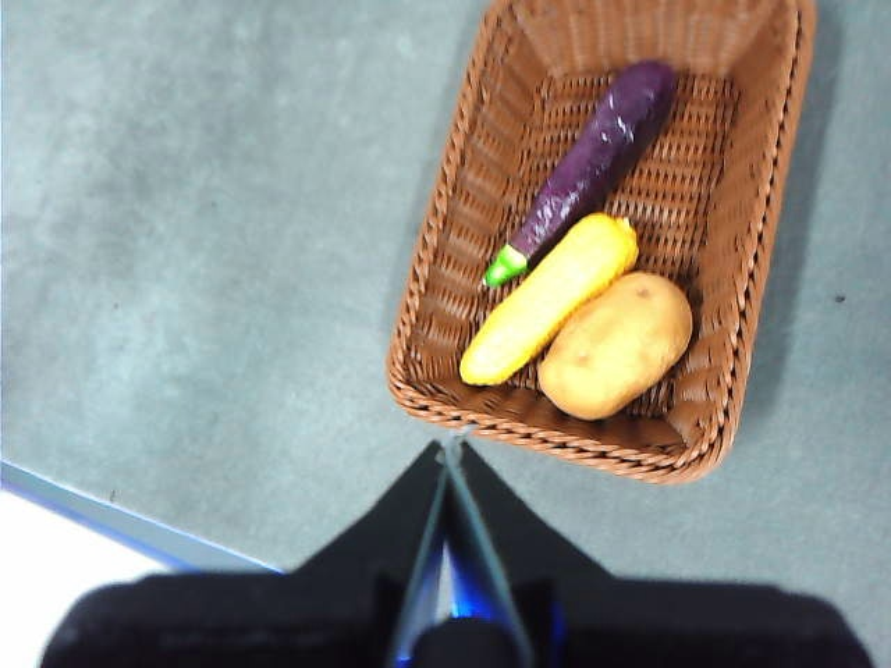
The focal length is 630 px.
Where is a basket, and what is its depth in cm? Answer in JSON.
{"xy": [432, 299], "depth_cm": 38.4}
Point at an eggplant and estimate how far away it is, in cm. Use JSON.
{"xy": [596, 150], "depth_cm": 37.6}
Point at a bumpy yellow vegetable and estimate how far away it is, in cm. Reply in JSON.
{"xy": [550, 297], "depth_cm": 36.1}
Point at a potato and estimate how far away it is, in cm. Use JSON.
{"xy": [616, 345], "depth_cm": 32.8}
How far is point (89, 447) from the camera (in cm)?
50.7
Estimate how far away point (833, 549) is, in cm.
33.8
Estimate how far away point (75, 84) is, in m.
0.614
